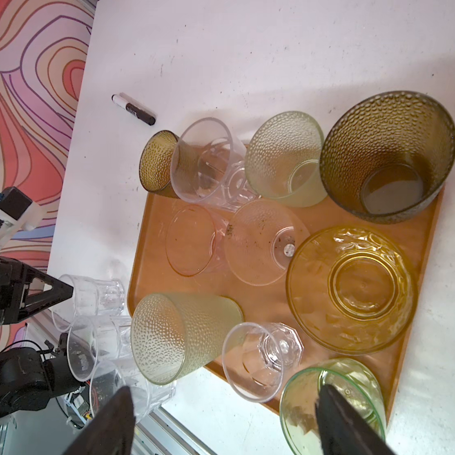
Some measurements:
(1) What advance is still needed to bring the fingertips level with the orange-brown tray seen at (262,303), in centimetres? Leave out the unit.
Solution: 20
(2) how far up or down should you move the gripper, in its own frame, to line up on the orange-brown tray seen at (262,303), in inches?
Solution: 5 down
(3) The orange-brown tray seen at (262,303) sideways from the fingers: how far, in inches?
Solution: 2 right
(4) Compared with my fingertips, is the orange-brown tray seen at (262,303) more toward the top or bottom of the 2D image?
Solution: top
